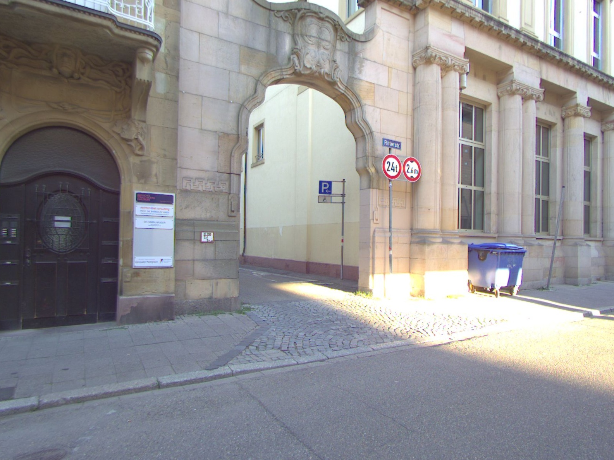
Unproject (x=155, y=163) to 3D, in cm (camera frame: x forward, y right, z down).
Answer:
(622, -250, -106)

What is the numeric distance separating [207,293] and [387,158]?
5.16 meters

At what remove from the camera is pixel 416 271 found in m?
9.46

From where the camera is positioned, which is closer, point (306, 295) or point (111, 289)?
point (111, 289)

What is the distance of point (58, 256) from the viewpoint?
19.0 feet

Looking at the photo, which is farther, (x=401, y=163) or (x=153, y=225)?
(x=401, y=163)

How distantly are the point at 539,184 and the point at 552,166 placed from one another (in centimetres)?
70

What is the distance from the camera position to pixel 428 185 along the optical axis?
31.4 feet

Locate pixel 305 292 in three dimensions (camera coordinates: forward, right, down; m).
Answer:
(9.07, -0.03, 1.44)

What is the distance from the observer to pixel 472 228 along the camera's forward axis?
11.6m

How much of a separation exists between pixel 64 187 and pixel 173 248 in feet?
6.22

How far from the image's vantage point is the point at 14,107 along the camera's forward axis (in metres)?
5.26

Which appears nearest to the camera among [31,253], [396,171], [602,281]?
[31,253]

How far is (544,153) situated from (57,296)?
597 inches

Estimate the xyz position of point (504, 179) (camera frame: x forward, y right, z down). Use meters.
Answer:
(11.59, 5.91, -1.45)

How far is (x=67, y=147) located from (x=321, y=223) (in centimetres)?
794

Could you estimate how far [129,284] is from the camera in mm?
6014

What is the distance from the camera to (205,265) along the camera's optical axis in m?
6.97

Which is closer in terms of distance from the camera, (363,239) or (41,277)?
(41,277)

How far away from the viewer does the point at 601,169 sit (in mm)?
15219

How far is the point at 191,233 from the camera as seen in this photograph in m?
6.86

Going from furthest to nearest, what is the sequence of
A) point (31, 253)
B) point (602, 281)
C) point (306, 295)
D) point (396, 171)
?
point (602, 281)
point (396, 171)
point (306, 295)
point (31, 253)

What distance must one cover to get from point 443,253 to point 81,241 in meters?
7.96
